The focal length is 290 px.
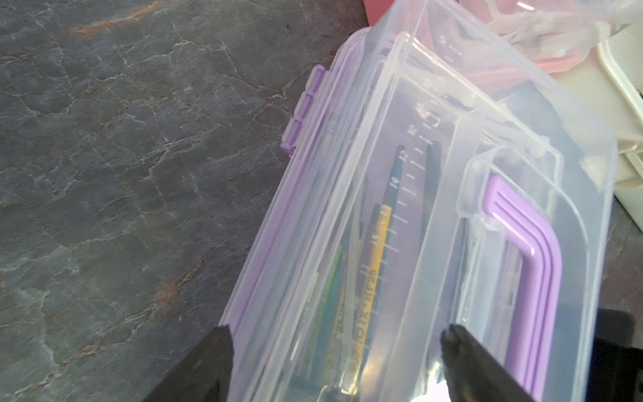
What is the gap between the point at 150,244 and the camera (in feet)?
0.63

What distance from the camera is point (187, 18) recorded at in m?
0.20

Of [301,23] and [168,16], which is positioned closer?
[168,16]

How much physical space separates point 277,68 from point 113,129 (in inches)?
4.64

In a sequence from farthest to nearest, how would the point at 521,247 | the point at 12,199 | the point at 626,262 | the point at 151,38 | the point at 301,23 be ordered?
the point at 626,262
the point at 301,23
the point at 151,38
the point at 12,199
the point at 521,247

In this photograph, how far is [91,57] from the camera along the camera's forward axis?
0.614ft

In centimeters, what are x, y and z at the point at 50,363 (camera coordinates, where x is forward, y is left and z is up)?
(17.6, 15.2, -8.5)

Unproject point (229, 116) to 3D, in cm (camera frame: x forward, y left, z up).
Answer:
(21.0, 6.6, 5.8)

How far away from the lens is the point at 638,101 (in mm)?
242

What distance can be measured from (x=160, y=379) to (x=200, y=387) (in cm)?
14.3

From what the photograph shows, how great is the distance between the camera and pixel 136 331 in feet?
0.62

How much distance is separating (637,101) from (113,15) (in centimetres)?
42.4

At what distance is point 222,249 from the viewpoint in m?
0.20

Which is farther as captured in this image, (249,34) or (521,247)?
(249,34)

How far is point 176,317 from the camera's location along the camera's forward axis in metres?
0.20

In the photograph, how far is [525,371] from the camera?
0.379 ft

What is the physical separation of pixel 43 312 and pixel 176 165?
10.4cm

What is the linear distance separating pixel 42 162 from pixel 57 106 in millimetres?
33

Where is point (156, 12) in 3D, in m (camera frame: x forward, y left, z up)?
(0.199, 0.116, 0.124)

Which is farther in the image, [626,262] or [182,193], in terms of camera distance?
[626,262]

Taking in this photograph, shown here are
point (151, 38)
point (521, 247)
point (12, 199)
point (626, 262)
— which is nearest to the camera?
point (521, 247)

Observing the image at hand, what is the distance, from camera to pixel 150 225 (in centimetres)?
19.3

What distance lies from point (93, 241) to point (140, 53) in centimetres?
11.8
